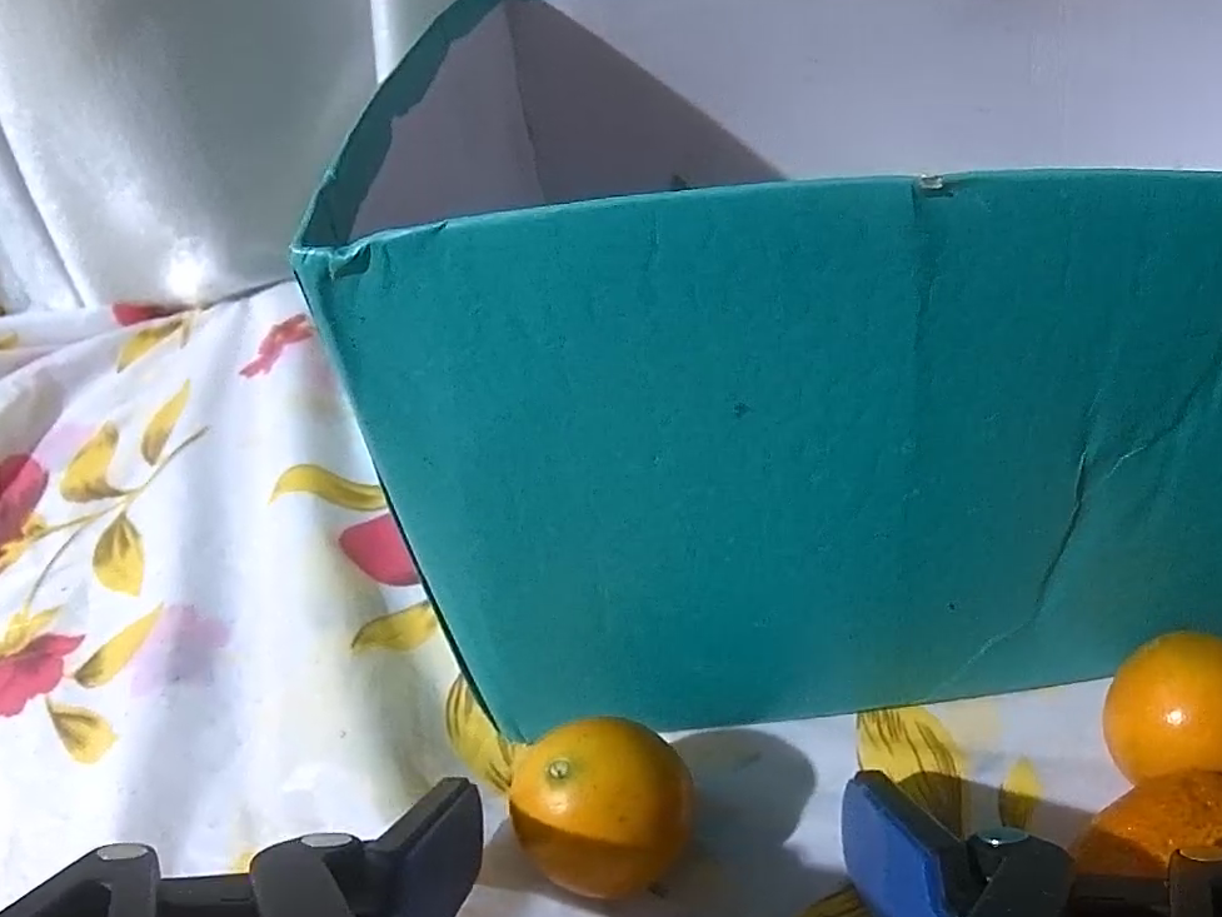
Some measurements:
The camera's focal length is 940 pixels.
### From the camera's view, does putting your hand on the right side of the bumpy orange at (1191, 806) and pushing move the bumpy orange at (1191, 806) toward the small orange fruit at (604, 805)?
Yes

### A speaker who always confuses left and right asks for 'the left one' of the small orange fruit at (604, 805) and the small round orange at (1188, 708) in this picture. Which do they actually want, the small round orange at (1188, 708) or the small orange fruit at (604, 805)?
The small round orange

